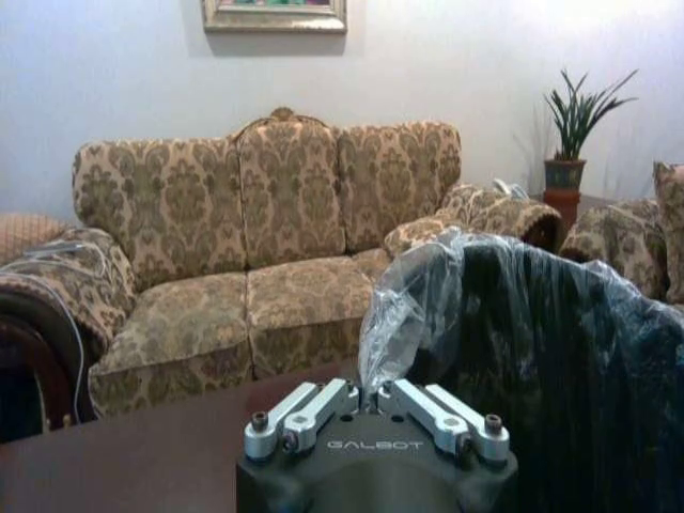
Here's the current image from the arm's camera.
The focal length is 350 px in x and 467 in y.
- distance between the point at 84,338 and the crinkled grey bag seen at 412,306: 51.3 inches.
